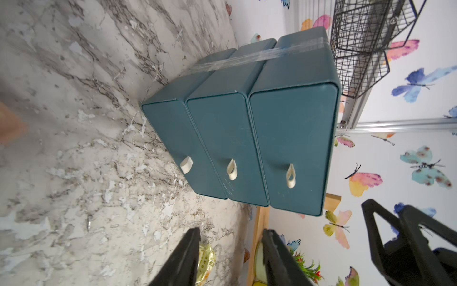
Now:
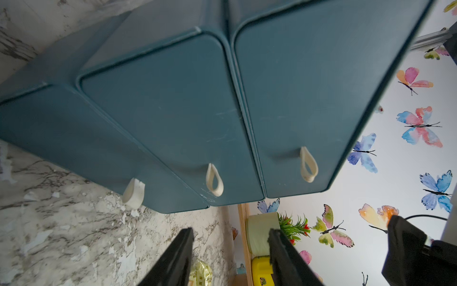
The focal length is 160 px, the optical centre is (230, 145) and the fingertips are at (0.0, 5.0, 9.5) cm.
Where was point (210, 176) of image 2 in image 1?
[230, 166]
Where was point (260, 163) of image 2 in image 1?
[263, 168]
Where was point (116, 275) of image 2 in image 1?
[161, 212]
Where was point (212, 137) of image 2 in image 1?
[236, 141]
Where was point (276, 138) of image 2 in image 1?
[272, 152]
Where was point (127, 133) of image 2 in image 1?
[195, 128]
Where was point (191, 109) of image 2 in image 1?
[228, 123]
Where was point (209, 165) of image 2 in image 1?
[231, 159]
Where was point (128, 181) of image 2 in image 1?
[185, 157]
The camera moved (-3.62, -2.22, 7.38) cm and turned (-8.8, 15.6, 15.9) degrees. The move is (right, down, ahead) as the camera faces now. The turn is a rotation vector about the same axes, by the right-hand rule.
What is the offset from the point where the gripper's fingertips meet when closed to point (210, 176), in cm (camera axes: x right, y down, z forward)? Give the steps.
Match in image 1: (230, 166)
Lens distortion: small
With the camera's turn undone = (230, 166) rotated by (8.8, -15.6, -15.9) degrees = (189, 147)
Disparity in y = 147 - 176 = -29 px
Pixels from centre = 147 - 145 = 2 px
Depth = (focal length * move down - pixels from centre * move ahead) / disparity = (160 * (-2.22) - 2 * 7.38) / (-29) = (-355.2 - 14.76) / (-29) = -369.96 / (-29) = 12.8 cm
Right of the camera ≈ -1.6 cm
Down from the camera ≈ 2.3 cm
From the fingertips = (right, down, depth) - fingertips = (-1.6, 2.3, 12.8) - (0.0, 5.0, 9.5) = (-1.6, -2.7, 3.3) cm
If I closed now, would that point be between the fingertips? no
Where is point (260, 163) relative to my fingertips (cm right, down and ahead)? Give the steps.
Match in image 1: (263, 168)
Lens distortion: small
With the camera's turn undone = (263, 168) rotated by (8.8, -15.6, -15.9) degrees = (221, 140)
Disparity in x = 221 - 260 = -39 px
Pixels from centre = 221 - 230 = -9 px
Depth = (focal length * move right - pixels from centre * move ahead) / disparity = (160 * (-3.62) - (-9) * 7.38) / (-39) = (-579.2 - (-66.42)) / (-39) = -512.78 / (-39) = 13.1 cm
Right of the camera ≈ 2.5 cm
Down from the camera ≈ 1.3 cm
From the fingertips = (right, down, depth) - fingertips = (2.5, 1.3, 13.1) - (0.0, 5.0, 9.5) = (2.5, -3.7, 3.6) cm
If I closed now, would that point be between the fingertips? no
